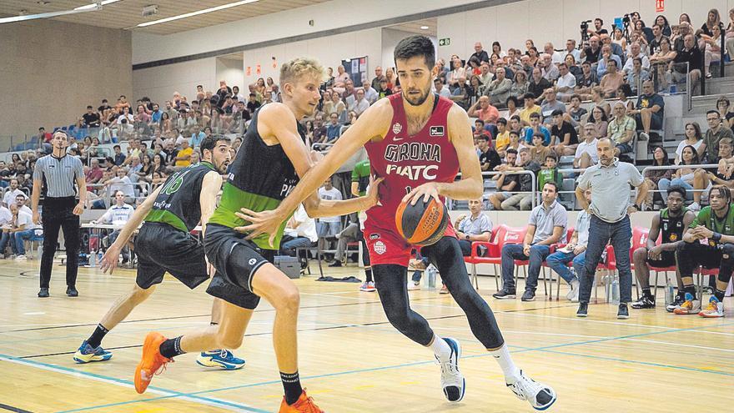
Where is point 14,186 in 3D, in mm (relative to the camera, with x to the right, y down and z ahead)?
(-8710, -495, 20609)

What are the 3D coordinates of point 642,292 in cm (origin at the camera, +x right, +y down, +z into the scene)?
(318, 99, 963)

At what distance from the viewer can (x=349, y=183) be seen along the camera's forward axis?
1678cm

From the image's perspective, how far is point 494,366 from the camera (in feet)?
18.7

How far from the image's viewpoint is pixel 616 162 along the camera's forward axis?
8.84 m

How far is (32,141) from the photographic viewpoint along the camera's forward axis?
28.4m

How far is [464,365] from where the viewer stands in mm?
5719

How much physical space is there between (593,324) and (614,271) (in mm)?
3714

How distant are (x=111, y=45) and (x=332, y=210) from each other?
30.3m

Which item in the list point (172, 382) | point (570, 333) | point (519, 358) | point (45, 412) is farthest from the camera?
point (570, 333)

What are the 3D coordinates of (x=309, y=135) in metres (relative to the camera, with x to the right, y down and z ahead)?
(-1.30, -1.59, 18.75)

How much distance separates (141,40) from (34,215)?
78.8 ft

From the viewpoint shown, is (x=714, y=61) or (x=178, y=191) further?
(x=714, y=61)

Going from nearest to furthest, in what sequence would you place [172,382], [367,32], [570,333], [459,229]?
[172,382], [570,333], [459,229], [367,32]

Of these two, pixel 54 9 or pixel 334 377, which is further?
pixel 54 9

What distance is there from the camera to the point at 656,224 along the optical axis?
31.8 feet

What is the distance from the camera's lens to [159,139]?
2395 centimetres

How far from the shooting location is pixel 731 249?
8.80 m

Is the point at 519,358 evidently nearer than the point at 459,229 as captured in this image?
Yes

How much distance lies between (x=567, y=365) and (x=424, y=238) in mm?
2280

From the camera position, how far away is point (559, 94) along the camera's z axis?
1636 centimetres

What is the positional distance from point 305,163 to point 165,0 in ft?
78.4

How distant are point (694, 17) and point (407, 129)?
650 inches
